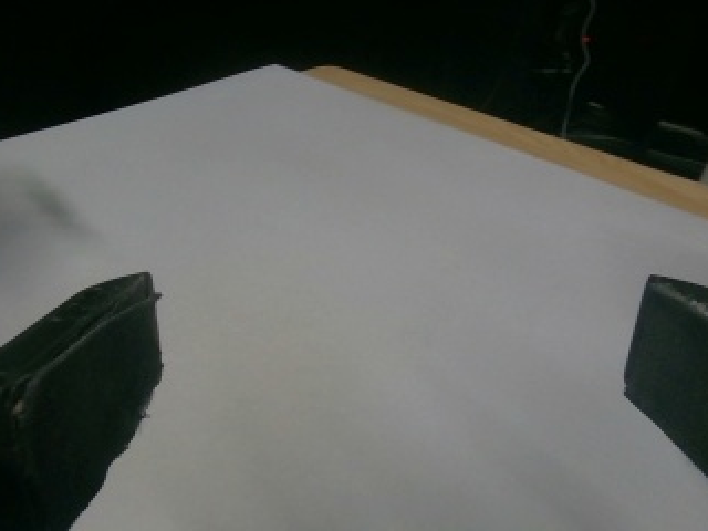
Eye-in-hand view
Prompt: How far does point (202,111) lie from the point of view of this shot? (in mm)
Response: approx. 534 mm

Prompt: Report the depth value at point (521,175). (in mm)
Response: approx. 419 mm

Prompt: What depth would a depth sensor at the camera report for point (543,171)? (in mm)
Response: approx. 424 mm

Prompt: How much is the distance from point (202,111) to point (125,213)? (in mm)
Response: approx. 207 mm

Prompt: At what distance from the camera does point (536,290) appear? (in mm)
Response: approx. 306 mm

Prompt: So how far is point (282,377) from point (51,149)? (in mm)
Response: approx. 375 mm

Prompt: Tell me: point (282,377) or point (125,213), which is nearer the camera?
Response: point (282,377)

Prompt: how far is point (521,175) from point (543,171) in real life
(in mm)
Response: approx. 22 mm

